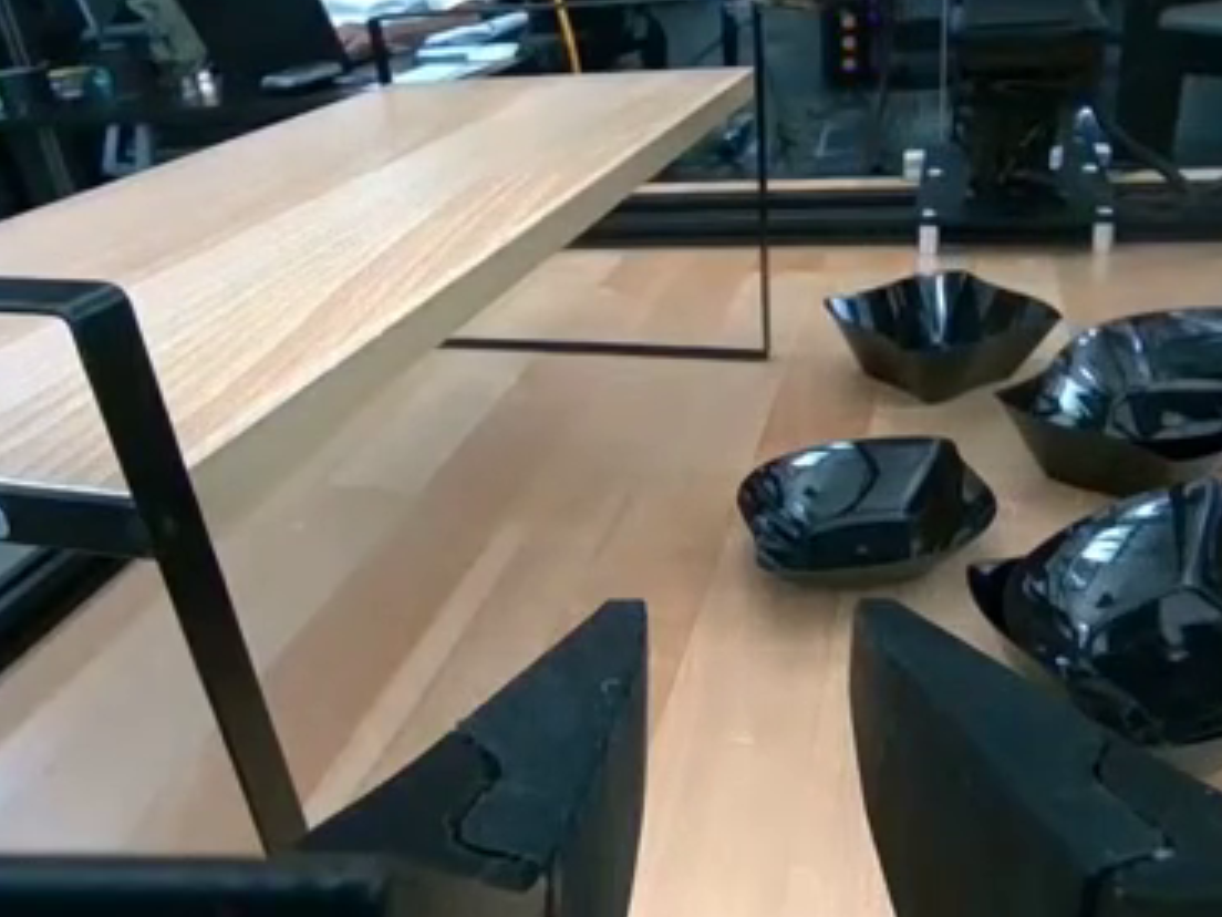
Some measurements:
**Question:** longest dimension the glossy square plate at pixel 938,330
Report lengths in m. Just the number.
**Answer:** 0.090

